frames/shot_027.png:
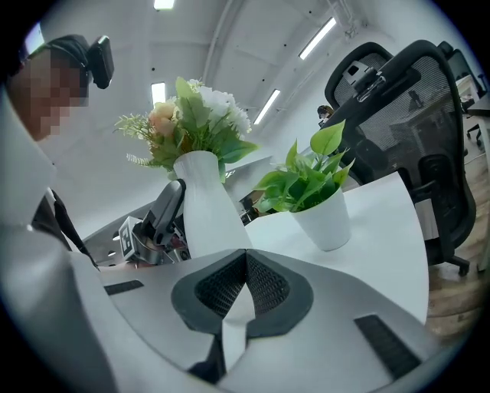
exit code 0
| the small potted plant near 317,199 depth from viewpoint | 17.0 cm |
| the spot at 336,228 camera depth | 15.9 cm |
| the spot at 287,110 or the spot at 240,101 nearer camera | the spot at 240,101 |
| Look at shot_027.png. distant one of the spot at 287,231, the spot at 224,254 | the spot at 287,231 |
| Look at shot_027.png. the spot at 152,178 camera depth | 286.1 cm |
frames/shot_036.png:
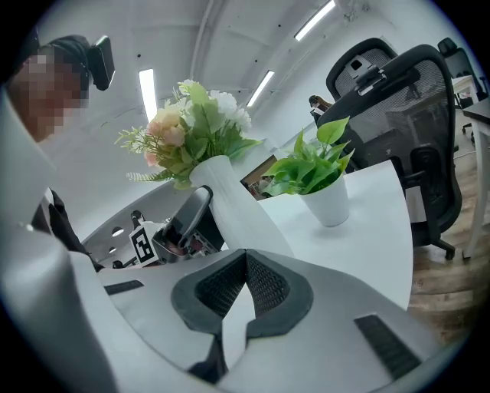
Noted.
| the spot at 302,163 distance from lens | 18.2 cm |
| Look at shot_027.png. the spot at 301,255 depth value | 21.0 cm |
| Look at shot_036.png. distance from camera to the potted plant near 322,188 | 19.2 cm |
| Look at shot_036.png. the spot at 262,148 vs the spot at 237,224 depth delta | 485.9 cm |
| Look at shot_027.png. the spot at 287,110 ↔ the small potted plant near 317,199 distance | 471.9 cm |
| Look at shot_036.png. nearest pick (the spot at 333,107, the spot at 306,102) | the spot at 333,107 |
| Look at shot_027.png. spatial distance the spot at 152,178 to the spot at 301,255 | 394.7 cm |
